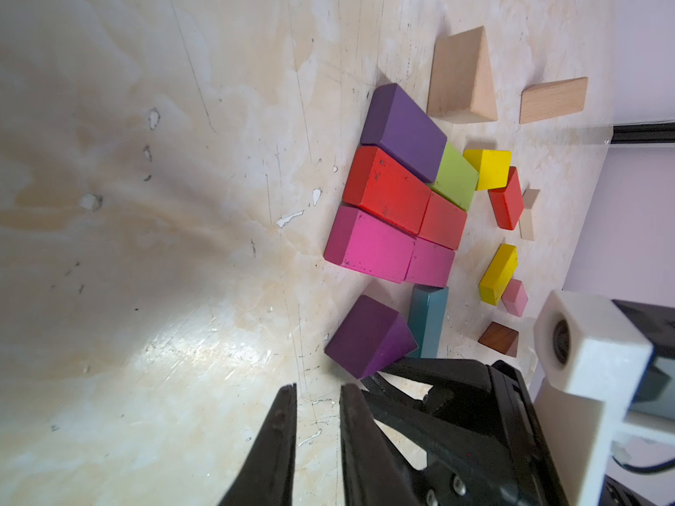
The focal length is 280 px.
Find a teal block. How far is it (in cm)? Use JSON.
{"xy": [428, 299], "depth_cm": 21.2}
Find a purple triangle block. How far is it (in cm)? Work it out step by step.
Position in the image: (372, 340)
Opposite edges: (352, 375), (395, 310)
Size in pixels = √((395 - 352)² + (375 - 310)²) = 78 px
Physical size ≈ 4.1 cm
Distance = focal length · physical size / size in pixels = 280 · 4.1 / 78 = 14.7 cm
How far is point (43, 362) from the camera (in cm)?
8.9
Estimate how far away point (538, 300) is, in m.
0.510
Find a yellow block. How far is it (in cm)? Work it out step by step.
Position in the image: (493, 283)
Opposite edges: (484, 301), (513, 245)
Size in pixels = √((513 - 484)² + (301 - 245)²) = 63 px
Physical size ≈ 6.7 cm
Distance = focal length · physical size / size in pixels = 280 · 6.7 / 63 = 29.8 cm
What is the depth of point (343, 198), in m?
0.152
